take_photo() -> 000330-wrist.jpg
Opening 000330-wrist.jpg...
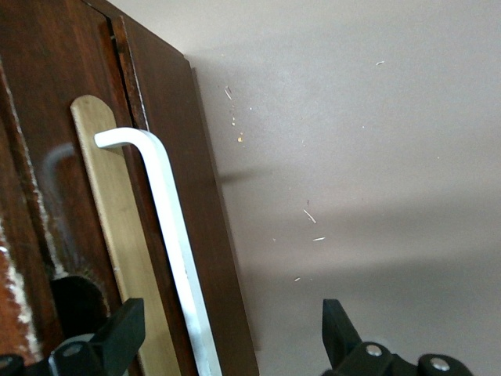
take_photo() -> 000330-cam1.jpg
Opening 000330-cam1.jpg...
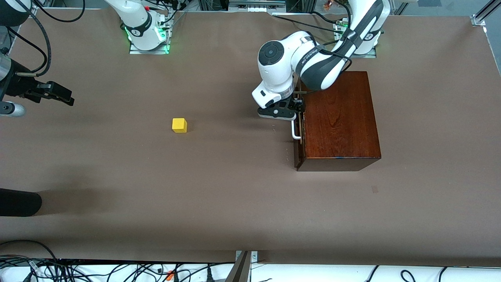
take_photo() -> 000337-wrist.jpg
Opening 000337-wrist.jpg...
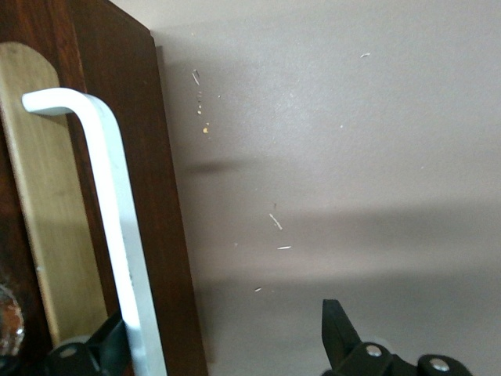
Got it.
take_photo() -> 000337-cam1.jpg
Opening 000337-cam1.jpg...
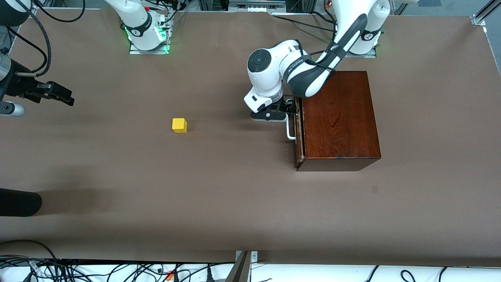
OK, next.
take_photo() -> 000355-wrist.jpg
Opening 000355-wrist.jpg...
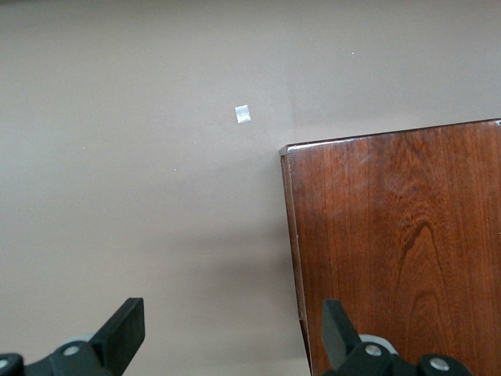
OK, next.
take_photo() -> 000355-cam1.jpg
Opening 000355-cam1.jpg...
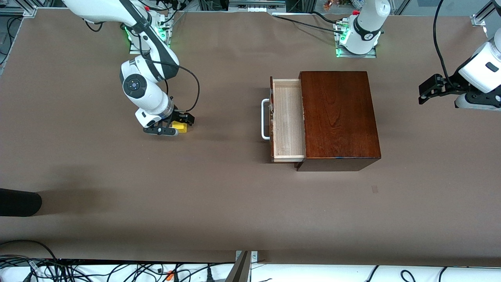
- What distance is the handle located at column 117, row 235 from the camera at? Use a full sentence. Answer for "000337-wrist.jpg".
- The handle located at column 117, row 235 sits 12cm from the camera.
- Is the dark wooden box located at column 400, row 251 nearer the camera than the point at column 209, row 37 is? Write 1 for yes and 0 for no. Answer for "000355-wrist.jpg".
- 1
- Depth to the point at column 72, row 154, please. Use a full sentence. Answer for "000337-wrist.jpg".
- The scene depth at the point at column 72, row 154 is 15cm.
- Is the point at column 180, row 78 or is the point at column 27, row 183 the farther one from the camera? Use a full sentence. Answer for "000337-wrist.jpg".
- From the camera's viewpoint, the farther of the point at column 180, row 78 and the point at column 27, row 183 is the point at column 180, row 78.
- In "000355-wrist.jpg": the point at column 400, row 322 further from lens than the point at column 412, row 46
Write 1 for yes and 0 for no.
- 0
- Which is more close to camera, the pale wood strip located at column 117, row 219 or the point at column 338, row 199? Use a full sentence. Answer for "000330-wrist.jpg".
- Checking the pale wood strip located at column 117, row 219 against the point at column 338, row 199, the one with less depth is the pale wood strip located at column 117, row 219.
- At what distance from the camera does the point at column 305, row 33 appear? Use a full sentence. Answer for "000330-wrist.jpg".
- From the lens, the point at column 305, row 33 is about 27cm away.
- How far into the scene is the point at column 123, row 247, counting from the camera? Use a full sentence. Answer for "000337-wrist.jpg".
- In camera coordinates, the point at column 123, row 247 has a depth of 12cm.
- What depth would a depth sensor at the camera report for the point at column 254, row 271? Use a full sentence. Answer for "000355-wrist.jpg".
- Along the camera's viewing axis, the point at column 254, row 271 is 60cm out.
